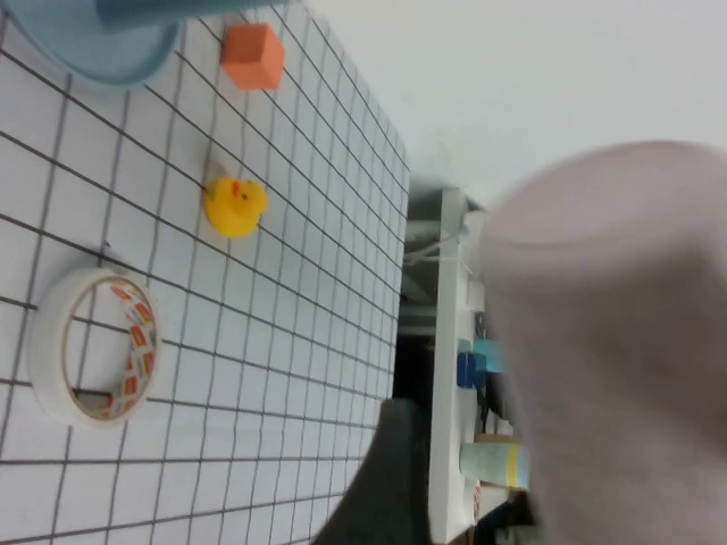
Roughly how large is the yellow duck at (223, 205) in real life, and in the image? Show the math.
True span ~ 4.5 cm
Endpoints: (202, 200), (261, 215)
Span in pixels = sqrt((261 - 202)**2 + (215 - 200)**2) = 61 px
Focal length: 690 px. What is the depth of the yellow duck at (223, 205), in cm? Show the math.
Depth = focal length * true span / span in pixels = 690 * 4.5 / 61 = 50.9 cm
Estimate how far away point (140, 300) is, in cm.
42.9
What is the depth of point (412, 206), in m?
1.24
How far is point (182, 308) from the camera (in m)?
0.49
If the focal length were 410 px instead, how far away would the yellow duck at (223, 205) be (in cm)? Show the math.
Depth = focal length * true span / span in pixels = 410 * 4.5 / 61 = 30.2 cm
